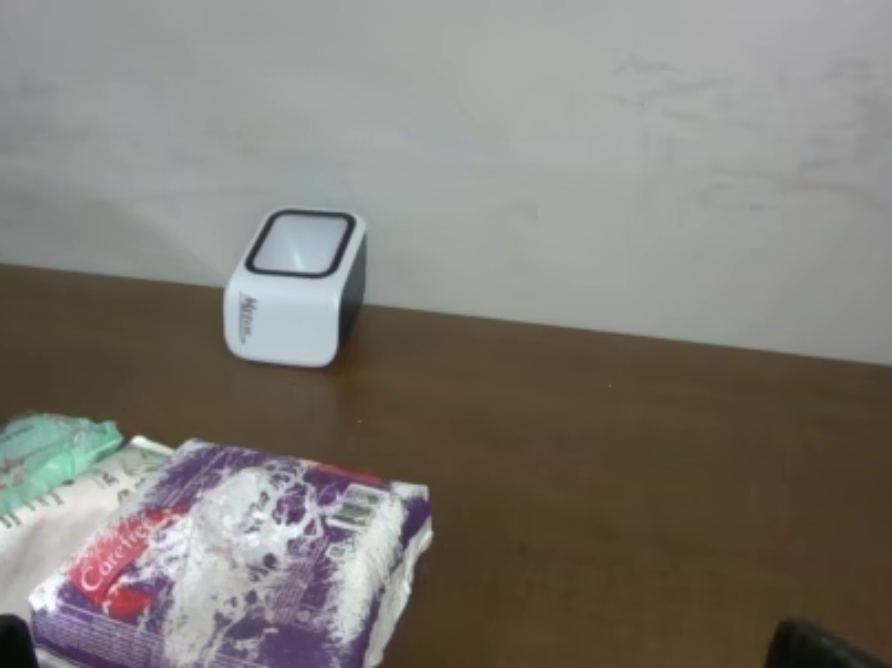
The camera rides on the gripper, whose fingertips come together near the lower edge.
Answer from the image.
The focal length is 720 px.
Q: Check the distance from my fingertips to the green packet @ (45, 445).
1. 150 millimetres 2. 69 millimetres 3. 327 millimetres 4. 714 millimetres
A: 3
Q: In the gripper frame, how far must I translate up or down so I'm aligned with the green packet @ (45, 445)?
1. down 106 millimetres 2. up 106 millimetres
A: 1
